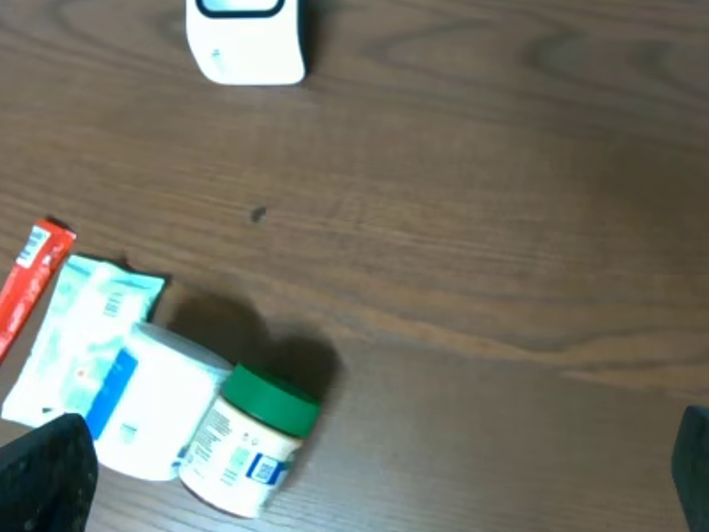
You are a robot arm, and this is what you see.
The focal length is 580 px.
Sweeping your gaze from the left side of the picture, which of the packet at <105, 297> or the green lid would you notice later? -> The green lid
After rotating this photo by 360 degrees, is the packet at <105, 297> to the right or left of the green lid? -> Left
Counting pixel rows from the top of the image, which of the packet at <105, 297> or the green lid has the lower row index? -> The packet
